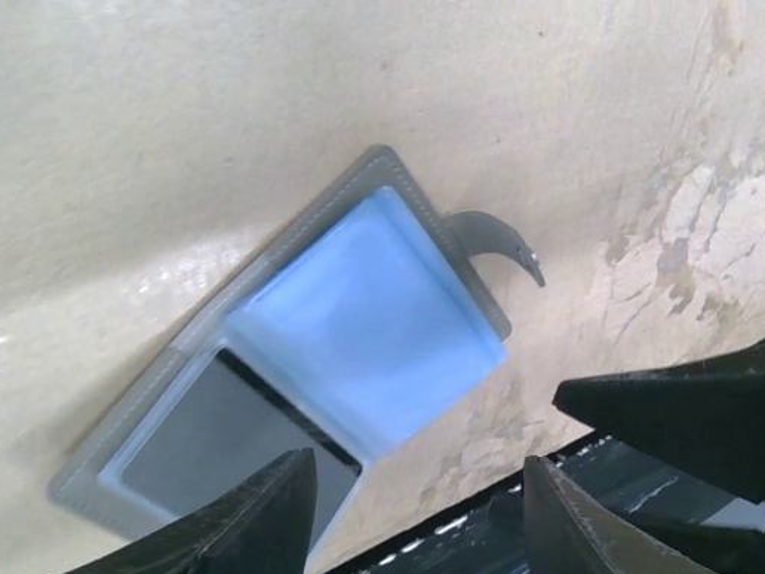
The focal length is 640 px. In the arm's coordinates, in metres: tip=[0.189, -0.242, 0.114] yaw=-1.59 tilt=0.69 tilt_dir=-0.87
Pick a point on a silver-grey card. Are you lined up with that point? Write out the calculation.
Silver-grey card: at (202, 441)
Where the gripper would land if it went straight down: (278, 333)
Error right in the image ≈ -0.031 m
Error up in the image ≈ -0.034 m
Image right, in the arm's axes = (cos(yaw), sin(yaw)) = (cos(-1.59), sin(-1.59)) = (-0.019, -1.000)
Image up, in the arm's axes = (-sin(yaw), cos(yaw)) = (1.000, -0.019)
Move = error right × image right + error up × image up = -0.031 × (-0.019, -1.000) + (-0.034) × (1.000, -0.019) = (-0.033, 0.032) m
Goal = tip + move = (0.189, -0.242) + (-0.033, 0.032) = (0.156, -0.210) m
Length of the move = √((-0.033)² + 0.032²) = 0.046 m
Lined up (within 0.02 m)? 0.046 ≥ 0.02, so no
